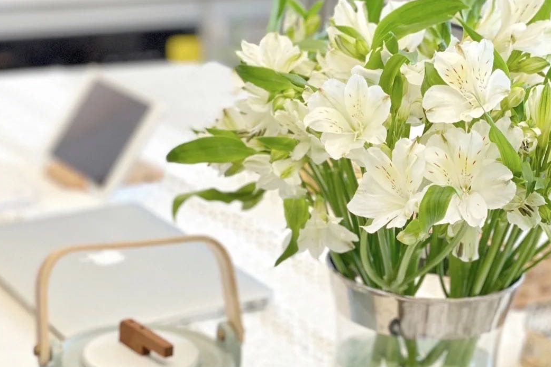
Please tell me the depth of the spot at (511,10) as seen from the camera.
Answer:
121.2 centimeters
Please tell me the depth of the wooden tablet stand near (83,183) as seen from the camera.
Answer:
224.4 centimeters
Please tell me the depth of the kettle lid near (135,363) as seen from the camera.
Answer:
133.9 centimeters
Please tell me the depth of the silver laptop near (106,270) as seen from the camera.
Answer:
184.7 centimeters
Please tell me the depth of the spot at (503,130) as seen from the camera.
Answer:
116.4 centimeters
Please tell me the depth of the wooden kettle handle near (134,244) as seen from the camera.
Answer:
139.5 centimeters
